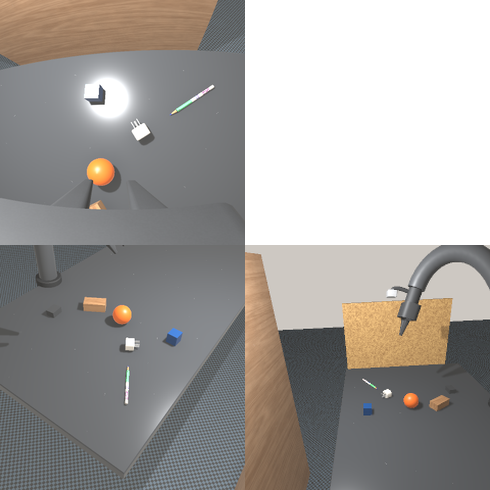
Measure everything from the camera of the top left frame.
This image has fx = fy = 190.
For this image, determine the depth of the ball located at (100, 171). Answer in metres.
roughly 0.343 metres
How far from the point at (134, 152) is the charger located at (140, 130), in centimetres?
roughly 5.4 centimetres
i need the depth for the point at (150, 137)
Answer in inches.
roughly 15.3 inches
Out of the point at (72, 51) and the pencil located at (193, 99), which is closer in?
the pencil located at (193, 99)
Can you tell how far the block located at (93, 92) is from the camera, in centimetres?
roughly 38.6 centimetres
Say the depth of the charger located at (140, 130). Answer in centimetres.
roughly 36.5 centimetres
